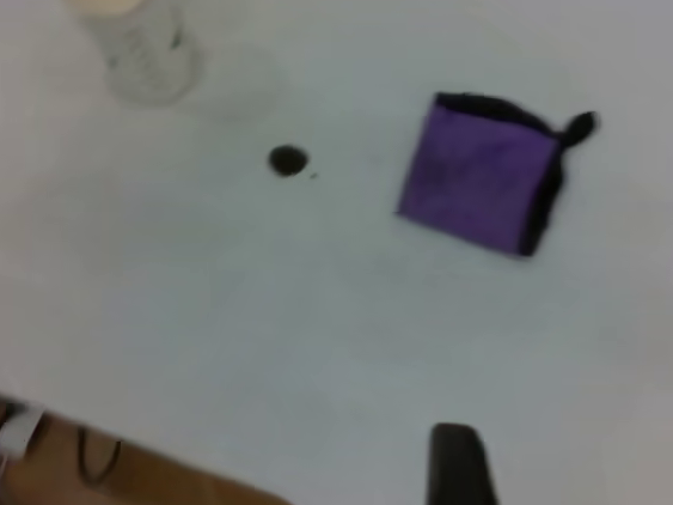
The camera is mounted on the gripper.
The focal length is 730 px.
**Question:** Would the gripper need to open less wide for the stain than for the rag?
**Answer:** yes

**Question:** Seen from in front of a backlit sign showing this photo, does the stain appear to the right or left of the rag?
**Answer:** left

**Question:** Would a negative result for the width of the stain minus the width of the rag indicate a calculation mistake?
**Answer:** no

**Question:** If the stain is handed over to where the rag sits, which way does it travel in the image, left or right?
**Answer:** right

